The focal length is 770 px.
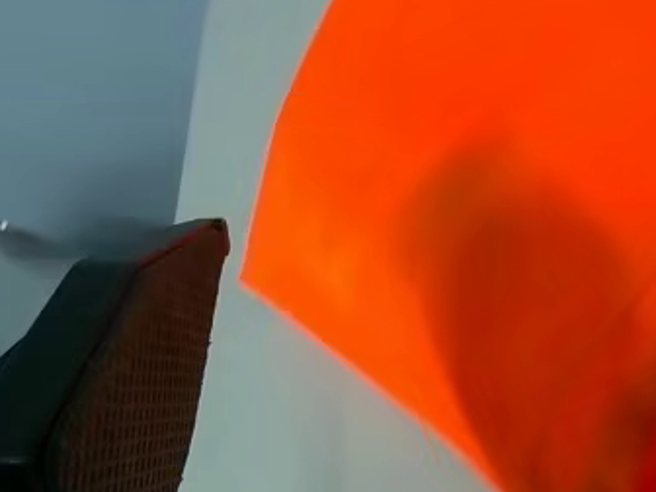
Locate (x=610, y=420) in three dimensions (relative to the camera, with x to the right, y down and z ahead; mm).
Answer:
(33, 21, 89)

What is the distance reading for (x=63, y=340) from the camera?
71 millimetres

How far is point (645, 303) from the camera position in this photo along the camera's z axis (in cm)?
9.1

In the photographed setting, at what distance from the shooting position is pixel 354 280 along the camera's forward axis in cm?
16.9

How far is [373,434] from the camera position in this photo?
17.3 centimetres

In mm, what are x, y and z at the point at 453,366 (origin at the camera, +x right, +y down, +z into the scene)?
(20, 19, 121)

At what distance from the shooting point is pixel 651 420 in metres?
0.088

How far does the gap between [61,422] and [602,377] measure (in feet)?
0.200

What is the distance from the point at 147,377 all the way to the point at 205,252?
24 millimetres

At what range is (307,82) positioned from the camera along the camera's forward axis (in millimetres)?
224

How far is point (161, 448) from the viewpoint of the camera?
8.2cm

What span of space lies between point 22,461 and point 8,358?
0.013 m

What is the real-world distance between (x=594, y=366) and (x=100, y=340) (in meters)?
0.058

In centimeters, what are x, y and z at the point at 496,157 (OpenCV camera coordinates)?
(2.8, -1.5, 12.6)

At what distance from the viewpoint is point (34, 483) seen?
0.061 m

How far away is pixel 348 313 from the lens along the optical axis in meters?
0.174
